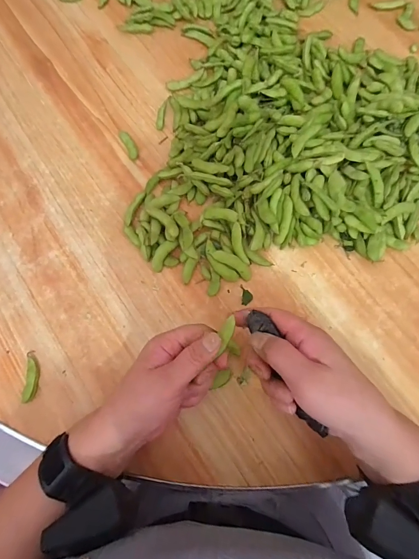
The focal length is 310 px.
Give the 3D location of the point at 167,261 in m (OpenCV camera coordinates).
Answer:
(-0.050, -0.022, 0.374)

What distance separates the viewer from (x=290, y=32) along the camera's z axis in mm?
460

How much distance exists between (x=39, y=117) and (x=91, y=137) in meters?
0.087

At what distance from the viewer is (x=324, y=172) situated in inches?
14.42

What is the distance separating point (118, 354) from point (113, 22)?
0.512 m

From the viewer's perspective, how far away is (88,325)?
363 millimetres

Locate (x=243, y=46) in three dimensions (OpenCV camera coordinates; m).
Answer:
(0.050, -0.337, 0.453)

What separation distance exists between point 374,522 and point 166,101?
50.5 cm

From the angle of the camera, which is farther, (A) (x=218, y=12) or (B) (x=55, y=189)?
(A) (x=218, y=12)

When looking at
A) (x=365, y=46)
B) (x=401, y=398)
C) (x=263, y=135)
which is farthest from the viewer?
(x=365, y=46)

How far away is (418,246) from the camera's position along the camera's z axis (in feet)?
1.229

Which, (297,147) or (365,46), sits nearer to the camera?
(297,147)

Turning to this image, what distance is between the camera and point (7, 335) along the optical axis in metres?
0.361

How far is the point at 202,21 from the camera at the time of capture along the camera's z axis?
486 mm

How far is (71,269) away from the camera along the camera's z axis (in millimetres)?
381

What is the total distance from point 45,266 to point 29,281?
0.026 m

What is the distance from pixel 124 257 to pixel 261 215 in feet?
0.566

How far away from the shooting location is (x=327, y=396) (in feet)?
0.730

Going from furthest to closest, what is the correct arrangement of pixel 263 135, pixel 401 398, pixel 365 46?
pixel 365 46 > pixel 263 135 > pixel 401 398

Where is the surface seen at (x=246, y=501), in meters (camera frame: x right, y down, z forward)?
(0.036, 0.214, 0.302)

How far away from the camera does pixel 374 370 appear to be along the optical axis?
1.120 feet

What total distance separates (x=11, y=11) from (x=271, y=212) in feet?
1.791
